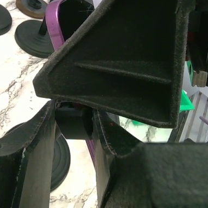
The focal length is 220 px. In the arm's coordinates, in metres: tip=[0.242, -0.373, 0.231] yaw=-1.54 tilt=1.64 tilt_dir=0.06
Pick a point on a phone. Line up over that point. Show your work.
Phone: pixel (67, 7)
Where the gripper would land: (16, 193)
Error right in the picture ≈ -0.027 m (measured in the arm's xy plane; from this camera angle, the point appears right of the landing spot)
Error up in the picture ≈ 0.026 m
Picture right, in the arm's axes = (cos(yaw), sin(yaw)) = (cos(-1.54), sin(-1.54)) = (0.031, -1.000)
Picture up, in the arm's axes = (-sin(yaw), cos(yaw)) = (1.000, 0.031)
Move = error right * picture right + error up * picture up = -0.027 * (0.031, -1.000) + 0.026 * (1.000, 0.031) = (0.025, 0.028) m
New position = tip + move = (0.242, -0.373) + (0.025, 0.028) = (0.267, -0.345) m
Distance to move = sqrt(0.025^2 + 0.028^2) = 0.038 m
Lined up before the move (within 0.02 m)? 0.038 >= 0.02, so no
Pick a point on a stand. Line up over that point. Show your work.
Stand: pixel (70, 123)
Where the gripper would land: (16, 193)
Error right in the picture ≈ -0.001 m
Error up in the picture ≈ -0.013 m (measured in the arm's xy plane; from this camera angle, the point appears above the landing spot)
Picture right, in the arm's axes = (cos(yaw), sin(yaw)) = (cos(-1.54), sin(-1.54)) = (0.031, -1.000)
Picture up, in the arm's axes = (-sin(yaw), cos(yaw)) = (1.000, 0.031)
Move = error right * picture right + error up * picture up = -0.001 * (0.031, -1.000) + (-0.013) * (1.000, 0.031) = (-0.013, 0.001) m
New position = tip + move = (0.242, -0.373) + (-0.013, 0.001) = (0.229, -0.372) m
Distance to move = sqrt((-0.013)^2 + 0.001^2) = 0.013 m
Lined up before the move (within 0.02 m)? 0.013 < 0.02, so yes
